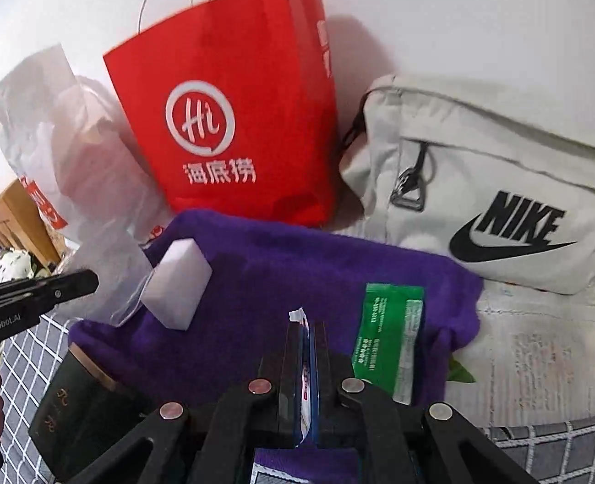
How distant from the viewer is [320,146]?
26.9 centimetres

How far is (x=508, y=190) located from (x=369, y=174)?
14.1cm

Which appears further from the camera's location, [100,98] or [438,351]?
[100,98]

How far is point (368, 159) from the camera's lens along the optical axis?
0.276 m

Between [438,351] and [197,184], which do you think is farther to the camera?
[197,184]

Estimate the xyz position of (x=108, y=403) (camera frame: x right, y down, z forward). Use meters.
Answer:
(-0.157, 0.129, 0.165)

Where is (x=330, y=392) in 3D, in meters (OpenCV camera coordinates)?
(0.010, 0.045, 0.075)

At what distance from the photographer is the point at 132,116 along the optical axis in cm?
27.4

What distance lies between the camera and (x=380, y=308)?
9.54 inches

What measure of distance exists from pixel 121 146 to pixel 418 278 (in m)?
0.424

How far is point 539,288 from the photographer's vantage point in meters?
0.219

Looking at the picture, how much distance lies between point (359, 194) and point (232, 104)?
0.165m

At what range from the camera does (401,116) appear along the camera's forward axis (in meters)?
0.228

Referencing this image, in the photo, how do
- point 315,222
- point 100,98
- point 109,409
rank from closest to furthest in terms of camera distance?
1. point 109,409
2. point 315,222
3. point 100,98

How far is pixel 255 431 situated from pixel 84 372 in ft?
0.694

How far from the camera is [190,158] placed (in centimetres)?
29.8

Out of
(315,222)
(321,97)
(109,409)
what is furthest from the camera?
(315,222)

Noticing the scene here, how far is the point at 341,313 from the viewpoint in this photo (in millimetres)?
249

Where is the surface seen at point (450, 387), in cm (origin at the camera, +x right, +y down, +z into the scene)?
(12.5, 11.7, 18.3)

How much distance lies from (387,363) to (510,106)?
0.259 m

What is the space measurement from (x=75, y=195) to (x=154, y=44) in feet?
0.701

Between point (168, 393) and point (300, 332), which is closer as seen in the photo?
point (300, 332)

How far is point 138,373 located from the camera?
0.661 feet
